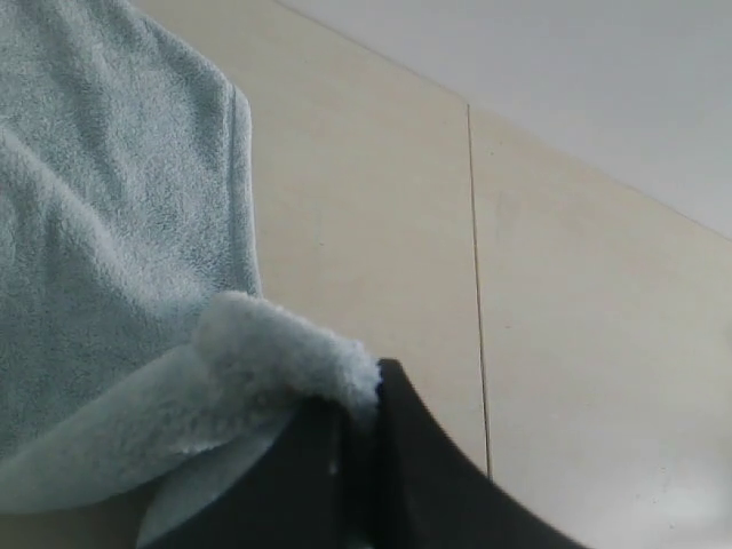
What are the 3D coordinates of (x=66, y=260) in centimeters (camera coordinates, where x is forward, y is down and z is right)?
(39.5, 0.7, -20.6)

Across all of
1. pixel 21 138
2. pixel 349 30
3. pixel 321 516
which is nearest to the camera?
pixel 321 516

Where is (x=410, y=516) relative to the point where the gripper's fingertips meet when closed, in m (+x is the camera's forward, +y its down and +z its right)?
(-0.053, -0.001, 0.006)

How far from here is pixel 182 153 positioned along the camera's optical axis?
47.9 cm

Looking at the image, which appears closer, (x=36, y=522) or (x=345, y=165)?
(x=36, y=522)

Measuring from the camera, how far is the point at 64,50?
0.46m

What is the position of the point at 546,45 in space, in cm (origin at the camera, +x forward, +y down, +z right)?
(65.7, -23.7, 21.1)

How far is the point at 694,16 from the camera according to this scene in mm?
614

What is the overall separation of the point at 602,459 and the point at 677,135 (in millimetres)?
452

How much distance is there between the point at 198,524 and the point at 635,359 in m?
0.72

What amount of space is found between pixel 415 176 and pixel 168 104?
0.27 metres

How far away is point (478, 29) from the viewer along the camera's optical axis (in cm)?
64.2

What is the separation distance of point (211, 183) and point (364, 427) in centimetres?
41.1

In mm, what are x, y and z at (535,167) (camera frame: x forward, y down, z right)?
(756, -111, 230)

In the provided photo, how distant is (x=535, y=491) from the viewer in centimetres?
52.4

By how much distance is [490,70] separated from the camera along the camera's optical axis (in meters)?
0.69

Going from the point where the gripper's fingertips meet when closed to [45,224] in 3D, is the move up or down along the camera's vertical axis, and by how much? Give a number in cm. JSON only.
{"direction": "up", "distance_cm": 5.0}

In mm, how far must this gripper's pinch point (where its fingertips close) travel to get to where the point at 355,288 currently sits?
394

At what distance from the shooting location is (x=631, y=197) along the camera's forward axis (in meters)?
0.86

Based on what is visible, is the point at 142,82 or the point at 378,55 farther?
the point at 378,55

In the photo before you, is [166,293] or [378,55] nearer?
[166,293]

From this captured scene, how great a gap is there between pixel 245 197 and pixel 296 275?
0.08 meters

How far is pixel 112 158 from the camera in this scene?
1.456ft

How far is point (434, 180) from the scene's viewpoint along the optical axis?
637 mm

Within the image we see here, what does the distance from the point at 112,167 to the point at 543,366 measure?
457mm

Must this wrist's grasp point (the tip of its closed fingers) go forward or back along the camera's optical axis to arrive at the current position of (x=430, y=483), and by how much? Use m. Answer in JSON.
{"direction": "back", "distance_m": 0.046}

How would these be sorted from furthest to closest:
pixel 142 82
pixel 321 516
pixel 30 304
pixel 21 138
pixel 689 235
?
pixel 689 235, pixel 142 82, pixel 21 138, pixel 30 304, pixel 321 516
